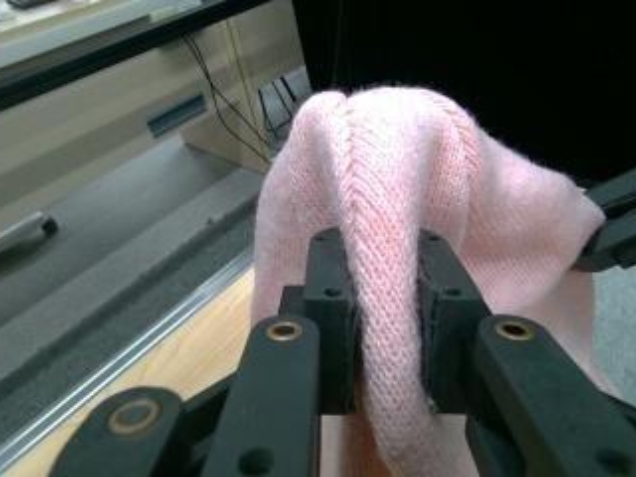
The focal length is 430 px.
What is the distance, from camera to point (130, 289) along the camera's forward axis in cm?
135.8

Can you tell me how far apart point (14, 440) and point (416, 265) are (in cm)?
129.1

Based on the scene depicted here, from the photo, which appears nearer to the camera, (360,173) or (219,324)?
(360,173)

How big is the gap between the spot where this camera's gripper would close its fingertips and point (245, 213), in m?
1.47

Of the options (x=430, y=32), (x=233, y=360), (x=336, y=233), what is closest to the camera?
(x=336, y=233)

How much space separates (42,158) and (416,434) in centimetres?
131.7

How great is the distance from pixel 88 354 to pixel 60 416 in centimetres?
17.3

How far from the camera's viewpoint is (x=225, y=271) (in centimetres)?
135.0

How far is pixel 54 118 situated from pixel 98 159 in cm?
15.6

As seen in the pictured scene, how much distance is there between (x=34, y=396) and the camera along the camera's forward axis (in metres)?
1.12

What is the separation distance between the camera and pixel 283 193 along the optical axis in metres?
0.12

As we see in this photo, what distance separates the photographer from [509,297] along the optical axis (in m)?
0.13

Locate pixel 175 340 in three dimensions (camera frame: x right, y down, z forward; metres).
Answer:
(-0.136, 0.099, 0.419)

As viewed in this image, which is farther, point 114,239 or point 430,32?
point 114,239

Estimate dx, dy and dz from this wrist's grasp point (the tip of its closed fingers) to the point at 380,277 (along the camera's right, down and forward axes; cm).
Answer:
(0.0, 0.0, -2.8)

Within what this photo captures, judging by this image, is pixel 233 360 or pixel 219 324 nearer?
pixel 233 360

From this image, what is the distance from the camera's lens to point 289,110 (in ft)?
6.67

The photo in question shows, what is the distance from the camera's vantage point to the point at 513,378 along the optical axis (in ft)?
0.19

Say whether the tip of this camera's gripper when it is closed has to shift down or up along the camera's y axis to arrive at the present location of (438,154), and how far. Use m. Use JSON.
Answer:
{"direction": "up", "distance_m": 0.028}

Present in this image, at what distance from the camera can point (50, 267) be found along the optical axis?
4.904 ft

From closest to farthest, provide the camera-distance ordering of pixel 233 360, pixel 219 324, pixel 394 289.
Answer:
pixel 394 289
pixel 233 360
pixel 219 324

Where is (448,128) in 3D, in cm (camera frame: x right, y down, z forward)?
(3.3, -2.8, 10.7)

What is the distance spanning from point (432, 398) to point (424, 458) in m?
0.01

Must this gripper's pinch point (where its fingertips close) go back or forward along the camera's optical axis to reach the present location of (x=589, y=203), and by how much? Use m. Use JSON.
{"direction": "forward", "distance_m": 0.039}

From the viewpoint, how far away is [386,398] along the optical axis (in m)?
0.08

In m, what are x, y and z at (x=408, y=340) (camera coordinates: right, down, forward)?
(0.017, 0.019, 0.082)
